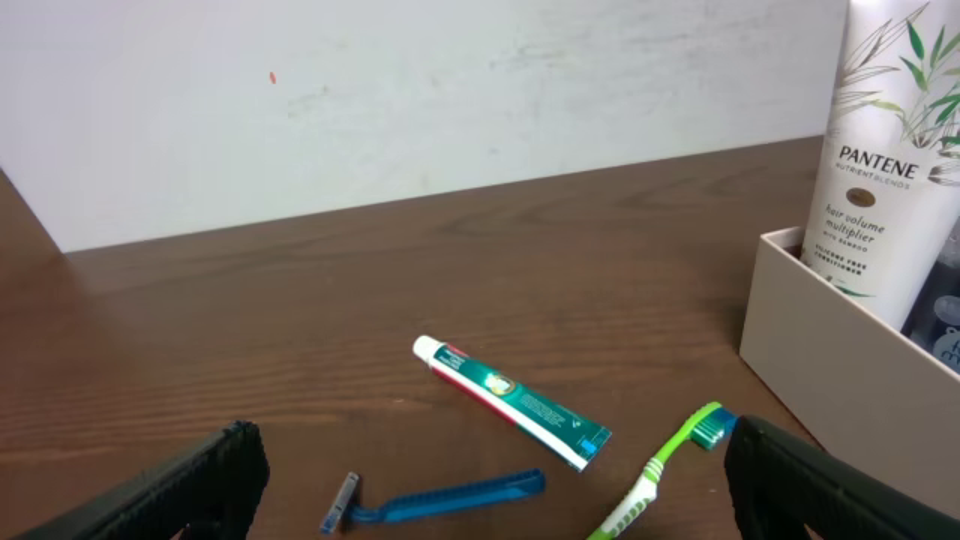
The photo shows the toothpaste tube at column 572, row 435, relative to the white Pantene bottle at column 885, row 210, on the left.
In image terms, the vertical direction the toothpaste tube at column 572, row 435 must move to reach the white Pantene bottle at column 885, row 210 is up.
